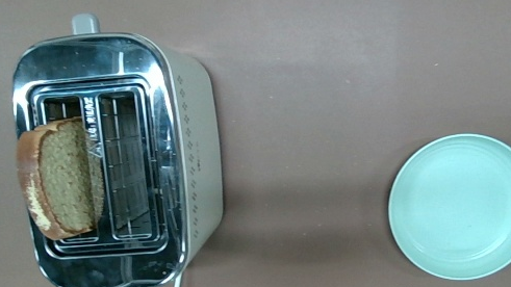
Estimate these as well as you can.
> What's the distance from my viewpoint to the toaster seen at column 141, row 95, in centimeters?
The camera is 36.7 centimeters from the toaster seen at column 141, row 95.
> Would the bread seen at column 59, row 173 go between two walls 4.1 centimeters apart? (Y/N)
N
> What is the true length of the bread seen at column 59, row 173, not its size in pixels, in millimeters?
Estimated 101 millimeters.
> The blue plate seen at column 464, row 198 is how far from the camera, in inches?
The blue plate seen at column 464, row 198 sits about 21.6 inches away.
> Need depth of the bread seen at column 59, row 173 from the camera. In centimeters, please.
That's 35.2 centimeters.
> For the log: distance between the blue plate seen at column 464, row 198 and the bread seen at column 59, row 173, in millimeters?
Just about 480 millimeters.
